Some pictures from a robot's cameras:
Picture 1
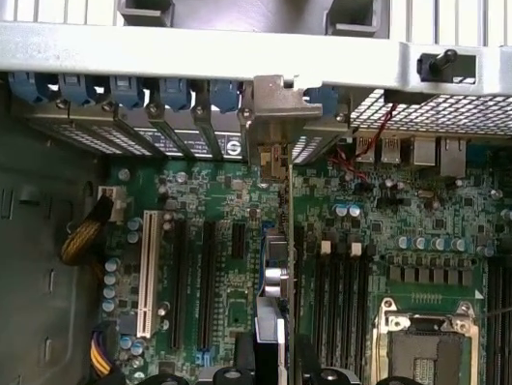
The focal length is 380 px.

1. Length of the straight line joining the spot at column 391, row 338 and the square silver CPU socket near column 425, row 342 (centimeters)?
Close to 2.4 cm.
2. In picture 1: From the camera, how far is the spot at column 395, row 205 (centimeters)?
Depth: 27.6 cm.
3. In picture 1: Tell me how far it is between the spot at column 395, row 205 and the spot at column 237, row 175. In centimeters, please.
Looks like 11.5 cm.
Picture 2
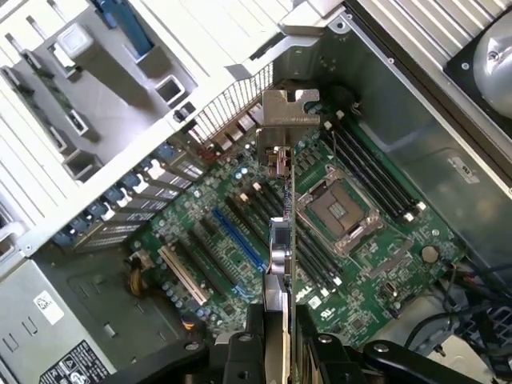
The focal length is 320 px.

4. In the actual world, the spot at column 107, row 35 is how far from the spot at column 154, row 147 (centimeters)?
Somewhere around 29.4 cm.
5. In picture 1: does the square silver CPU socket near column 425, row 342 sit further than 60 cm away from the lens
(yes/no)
no
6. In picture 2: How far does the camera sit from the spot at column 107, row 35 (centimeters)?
The depth is 44.1 cm.
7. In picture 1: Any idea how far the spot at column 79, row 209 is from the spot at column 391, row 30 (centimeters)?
27.4 cm
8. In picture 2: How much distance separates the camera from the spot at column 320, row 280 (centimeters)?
Estimated at 38.1 cm.
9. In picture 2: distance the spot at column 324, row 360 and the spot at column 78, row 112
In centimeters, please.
Roughly 45.3 cm.
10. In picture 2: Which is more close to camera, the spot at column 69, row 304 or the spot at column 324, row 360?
The spot at column 324, row 360.
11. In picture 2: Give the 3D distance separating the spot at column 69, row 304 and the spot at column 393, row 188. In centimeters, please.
About 36.2 cm.
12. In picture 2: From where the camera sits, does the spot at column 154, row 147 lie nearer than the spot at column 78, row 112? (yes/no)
yes
